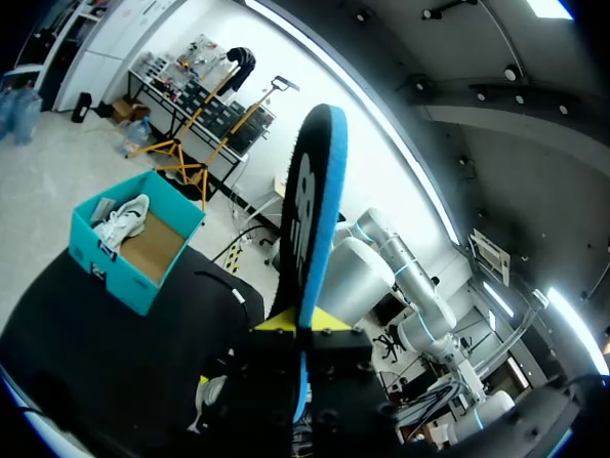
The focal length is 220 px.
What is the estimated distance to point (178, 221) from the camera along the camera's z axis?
0.72 meters

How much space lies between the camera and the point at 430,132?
3.00 m

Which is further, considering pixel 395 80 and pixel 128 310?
pixel 395 80

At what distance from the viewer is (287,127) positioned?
296.5 centimetres

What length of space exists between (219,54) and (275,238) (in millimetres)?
3230

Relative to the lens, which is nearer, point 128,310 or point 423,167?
point 128,310

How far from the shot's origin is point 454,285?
478.1 centimetres

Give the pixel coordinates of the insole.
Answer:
(312, 225)

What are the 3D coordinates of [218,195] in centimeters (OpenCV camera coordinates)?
(-134.2, -53.2, 316.3)

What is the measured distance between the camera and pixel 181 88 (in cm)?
238.4

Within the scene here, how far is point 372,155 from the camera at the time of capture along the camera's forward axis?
3403mm

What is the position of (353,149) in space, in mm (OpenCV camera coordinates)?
(790, -1306, 3304)

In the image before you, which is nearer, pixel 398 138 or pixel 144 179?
pixel 144 179

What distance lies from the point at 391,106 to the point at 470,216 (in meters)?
3.18

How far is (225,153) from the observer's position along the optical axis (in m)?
2.99

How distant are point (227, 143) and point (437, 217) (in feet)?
14.36

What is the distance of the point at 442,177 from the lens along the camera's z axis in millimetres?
3430

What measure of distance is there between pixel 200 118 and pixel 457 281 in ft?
22.18
